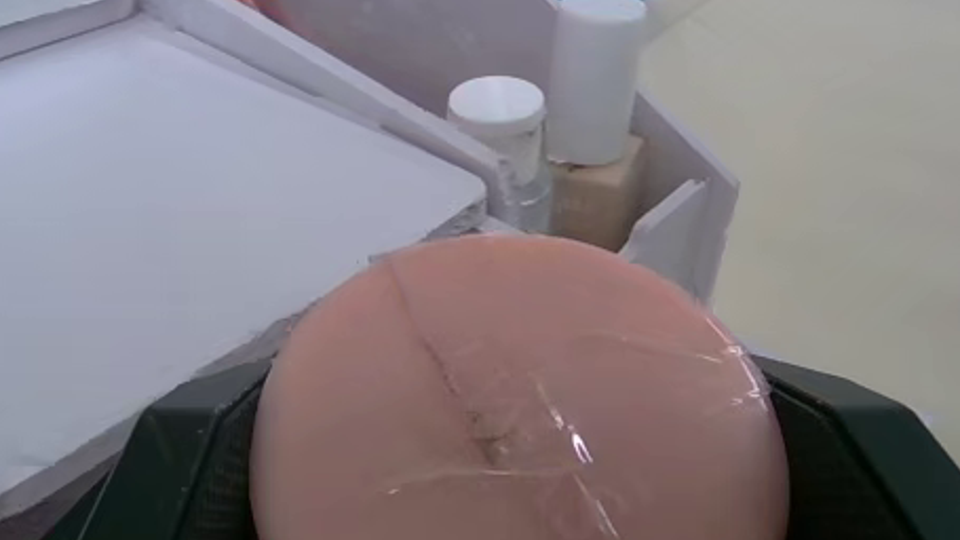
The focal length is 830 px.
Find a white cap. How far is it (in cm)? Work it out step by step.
Position in the image: (498, 108)
Endpoints: (467, 80), (540, 144)
Size in pixels = sqrt((540 - 467)^2 + (144 - 80)^2) = 97 px
True size: about 2.3 cm
Distance from the camera = focal length * true size / size in pixels = 830 * 2.3 / 97 = 19.7 cm
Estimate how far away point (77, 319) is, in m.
0.132
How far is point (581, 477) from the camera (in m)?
0.079
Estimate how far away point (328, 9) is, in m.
0.304
